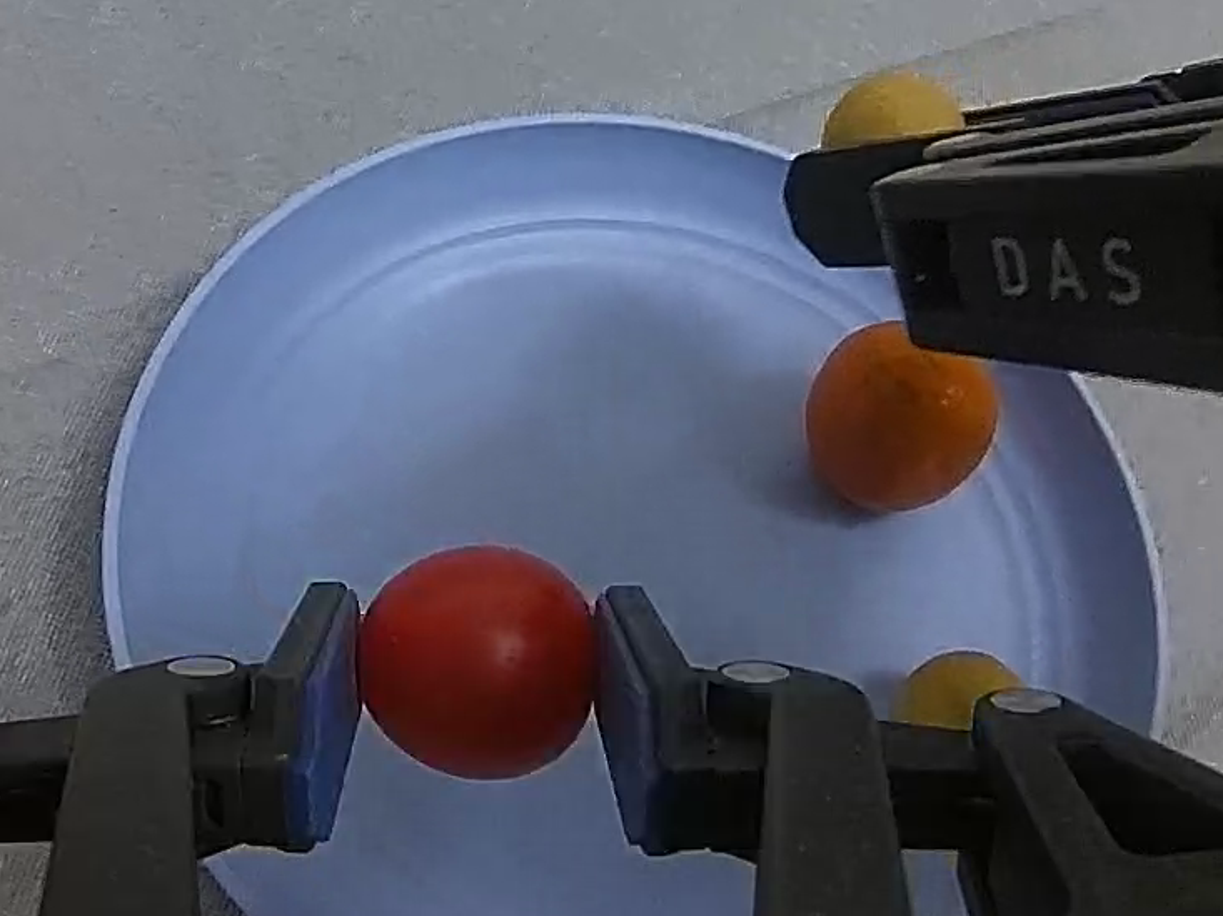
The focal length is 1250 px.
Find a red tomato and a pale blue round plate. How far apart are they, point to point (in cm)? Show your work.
Red tomato: pixel (476, 648), depth: about 13.9 cm
Pale blue round plate: pixel (559, 339), depth: about 25.8 cm
Offset across the image: about 3.7 cm
Depth offset = 25.8 - 13.9 = 11.9 cm
Distance = sqrt(offset across the image^2 + depth offset^2) = sqrt(3.7^2 + 11.9^2) = 12.5 cm
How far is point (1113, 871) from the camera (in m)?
0.066
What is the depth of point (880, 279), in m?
0.268
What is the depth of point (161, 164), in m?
0.277
